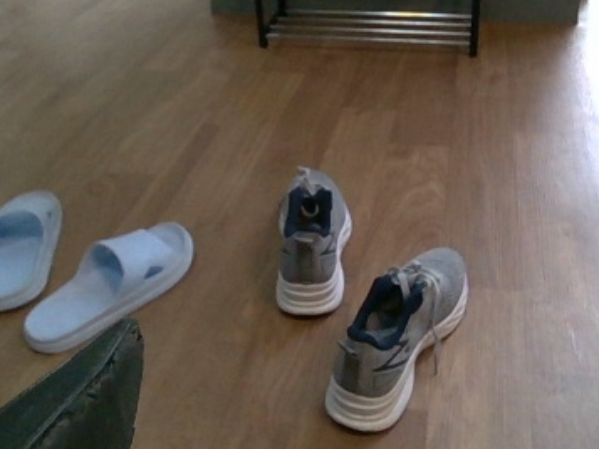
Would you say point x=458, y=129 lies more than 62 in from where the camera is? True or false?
False.

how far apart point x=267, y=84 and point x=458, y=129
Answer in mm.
421 mm.

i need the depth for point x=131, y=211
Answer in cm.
102.9 cm.

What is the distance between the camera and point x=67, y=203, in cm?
105.9 cm.

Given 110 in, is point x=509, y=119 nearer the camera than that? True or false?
True.

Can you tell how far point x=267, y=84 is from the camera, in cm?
137.8 cm.

